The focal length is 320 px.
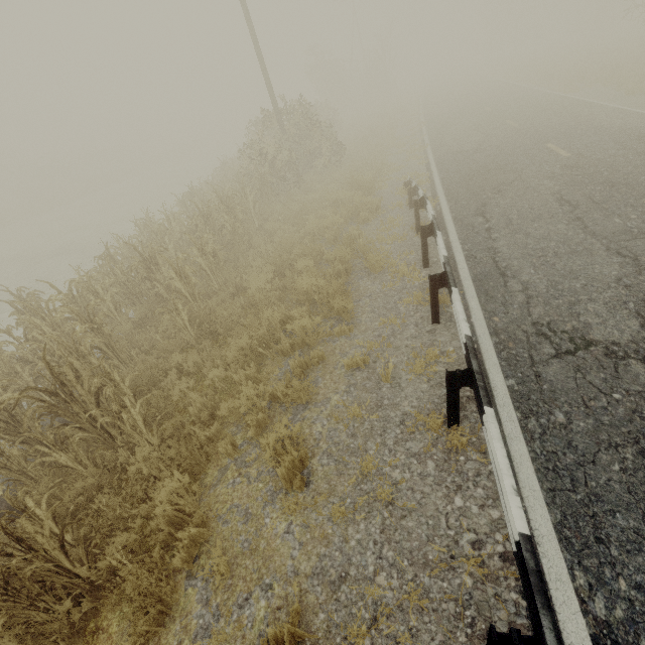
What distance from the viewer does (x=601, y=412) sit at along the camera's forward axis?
3436 mm

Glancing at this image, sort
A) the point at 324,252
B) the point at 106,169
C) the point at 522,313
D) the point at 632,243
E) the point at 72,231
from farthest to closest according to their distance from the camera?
1. the point at 106,169
2. the point at 72,231
3. the point at 324,252
4. the point at 632,243
5. the point at 522,313

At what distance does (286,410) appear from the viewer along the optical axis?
4828 mm

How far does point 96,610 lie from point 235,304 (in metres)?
5.36

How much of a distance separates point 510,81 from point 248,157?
28.1m

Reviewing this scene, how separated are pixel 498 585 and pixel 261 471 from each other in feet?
8.81

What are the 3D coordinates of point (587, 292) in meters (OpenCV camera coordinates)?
(4.00, -0.45, 4.88)

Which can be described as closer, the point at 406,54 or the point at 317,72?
the point at 317,72

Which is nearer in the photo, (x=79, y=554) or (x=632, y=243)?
(x=79, y=554)

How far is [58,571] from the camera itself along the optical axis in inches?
127

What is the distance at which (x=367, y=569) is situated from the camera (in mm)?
3031

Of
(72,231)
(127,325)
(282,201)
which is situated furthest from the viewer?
(72,231)

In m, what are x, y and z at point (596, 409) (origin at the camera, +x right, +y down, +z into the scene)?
(2.95, 0.94, 3.47)

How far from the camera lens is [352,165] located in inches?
592

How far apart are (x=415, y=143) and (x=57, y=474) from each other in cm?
1889

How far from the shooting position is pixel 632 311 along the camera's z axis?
171 inches

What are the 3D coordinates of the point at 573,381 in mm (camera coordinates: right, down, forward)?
(2968, 696, 3807)

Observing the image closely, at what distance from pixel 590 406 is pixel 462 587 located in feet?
7.64

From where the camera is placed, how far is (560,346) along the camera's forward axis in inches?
167

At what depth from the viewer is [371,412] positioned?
14.5 feet

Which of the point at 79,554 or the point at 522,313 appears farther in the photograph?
the point at 522,313

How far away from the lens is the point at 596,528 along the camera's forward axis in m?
2.71
